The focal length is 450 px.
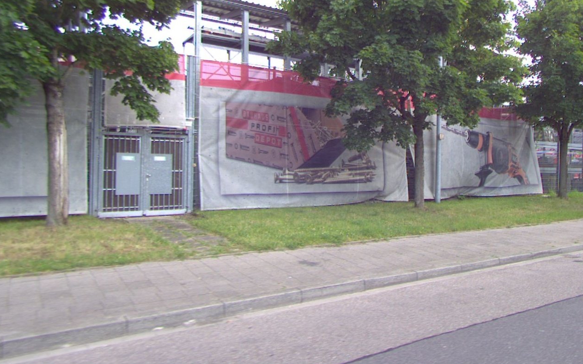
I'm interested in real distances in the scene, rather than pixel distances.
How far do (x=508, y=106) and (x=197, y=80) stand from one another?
12400 mm

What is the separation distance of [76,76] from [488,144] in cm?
1517

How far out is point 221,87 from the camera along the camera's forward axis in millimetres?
12746

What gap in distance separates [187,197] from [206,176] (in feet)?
2.43

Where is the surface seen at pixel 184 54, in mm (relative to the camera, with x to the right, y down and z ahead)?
(-2849, -3301, 12329)

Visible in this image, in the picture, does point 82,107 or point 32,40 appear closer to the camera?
point 32,40

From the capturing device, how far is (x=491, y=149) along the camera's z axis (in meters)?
18.5

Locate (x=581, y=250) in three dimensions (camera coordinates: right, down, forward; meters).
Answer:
(5.51, 1.26, 8.29)

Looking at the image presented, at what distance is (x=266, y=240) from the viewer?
813 cm

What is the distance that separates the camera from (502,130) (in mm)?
19009

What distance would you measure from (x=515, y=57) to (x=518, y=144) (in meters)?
9.74

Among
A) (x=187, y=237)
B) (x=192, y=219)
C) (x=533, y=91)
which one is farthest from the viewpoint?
(x=533, y=91)

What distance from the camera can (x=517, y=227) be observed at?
10.5 metres

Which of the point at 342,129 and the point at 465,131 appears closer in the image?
the point at 342,129

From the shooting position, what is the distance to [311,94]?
14.2 m

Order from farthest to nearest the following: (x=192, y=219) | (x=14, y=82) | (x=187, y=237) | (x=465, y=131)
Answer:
(x=465, y=131) > (x=192, y=219) > (x=187, y=237) > (x=14, y=82)

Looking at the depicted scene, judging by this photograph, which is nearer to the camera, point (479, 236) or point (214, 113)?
point (479, 236)

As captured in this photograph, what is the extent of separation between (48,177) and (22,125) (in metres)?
1.21

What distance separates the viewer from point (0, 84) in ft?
22.3

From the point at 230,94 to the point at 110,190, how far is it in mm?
3987

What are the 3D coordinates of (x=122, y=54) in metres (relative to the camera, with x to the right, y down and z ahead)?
(-3.39, -2.47, 9.33)

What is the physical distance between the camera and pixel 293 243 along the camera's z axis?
26.7 ft

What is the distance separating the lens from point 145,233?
8796 mm
